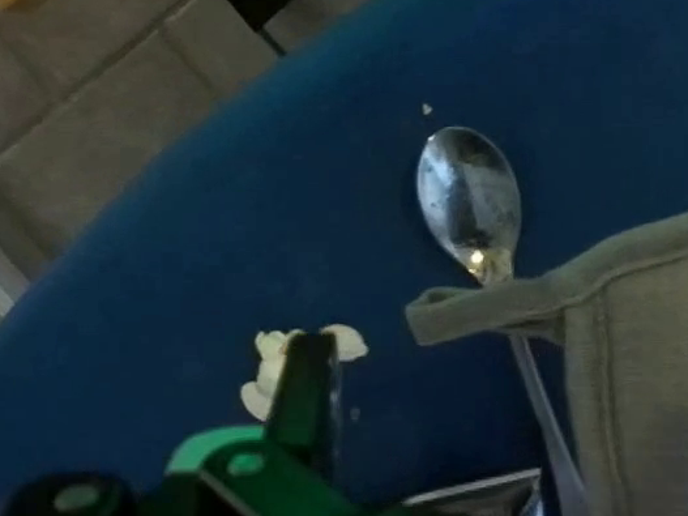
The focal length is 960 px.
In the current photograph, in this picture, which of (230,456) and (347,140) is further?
(347,140)

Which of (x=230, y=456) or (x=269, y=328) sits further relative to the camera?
(x=269, y=328)

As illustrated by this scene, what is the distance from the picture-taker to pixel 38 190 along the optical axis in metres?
1.29

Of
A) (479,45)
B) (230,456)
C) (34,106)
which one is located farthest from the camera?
(34,106)

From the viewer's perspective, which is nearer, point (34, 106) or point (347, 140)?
point (347, 140)

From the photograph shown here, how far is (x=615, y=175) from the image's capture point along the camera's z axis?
32.8 centimetres

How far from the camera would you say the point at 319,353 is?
0.15 metres

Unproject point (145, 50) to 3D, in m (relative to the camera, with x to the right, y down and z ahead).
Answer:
(-0.249, -0.263, 1.230)

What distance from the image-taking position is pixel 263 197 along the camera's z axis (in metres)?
0.34

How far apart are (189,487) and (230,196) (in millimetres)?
229

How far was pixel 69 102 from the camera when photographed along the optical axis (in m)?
1.25

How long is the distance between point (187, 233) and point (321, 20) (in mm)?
902

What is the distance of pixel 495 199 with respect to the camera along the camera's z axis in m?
0.32

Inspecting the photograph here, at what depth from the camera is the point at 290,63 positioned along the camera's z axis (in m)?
0.34

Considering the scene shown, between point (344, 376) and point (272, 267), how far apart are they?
0.05 metres

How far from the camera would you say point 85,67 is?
1242 millimetres

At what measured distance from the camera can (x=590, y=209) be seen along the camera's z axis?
13.02 inches

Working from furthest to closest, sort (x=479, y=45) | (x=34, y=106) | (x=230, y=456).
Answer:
(x=34, y=106) → (x=479, y=45) → (x=230, y=456)

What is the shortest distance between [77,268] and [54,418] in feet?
0.19

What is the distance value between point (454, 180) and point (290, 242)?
63 millimetres

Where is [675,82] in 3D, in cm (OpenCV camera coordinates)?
(11.4, -6.0, 32.1)

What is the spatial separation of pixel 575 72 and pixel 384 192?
0.08 m

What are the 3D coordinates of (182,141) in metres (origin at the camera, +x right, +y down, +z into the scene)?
(-0.057, -0.041, 0.344)
